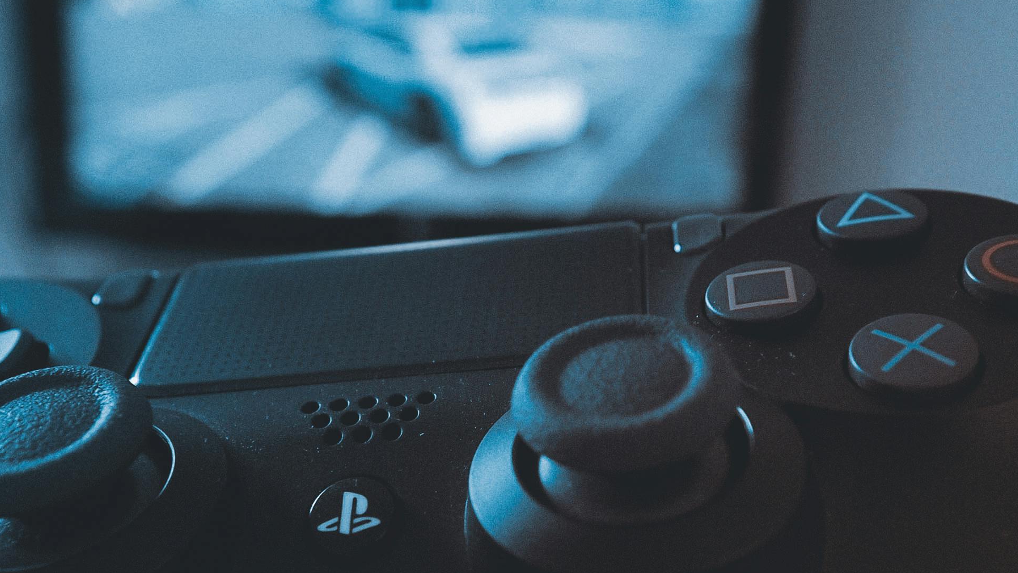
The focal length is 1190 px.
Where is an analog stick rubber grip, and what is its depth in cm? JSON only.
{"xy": [625, 394], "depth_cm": 8.7}
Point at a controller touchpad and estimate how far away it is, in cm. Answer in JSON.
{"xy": [388, 310], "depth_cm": 13.3}
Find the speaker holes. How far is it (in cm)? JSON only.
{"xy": [364, 417], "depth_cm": 11.7}
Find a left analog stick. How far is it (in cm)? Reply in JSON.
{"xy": [36, 442], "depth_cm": 9.8}
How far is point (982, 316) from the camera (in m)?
0.107
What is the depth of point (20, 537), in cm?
10.2
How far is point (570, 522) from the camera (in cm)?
9.1
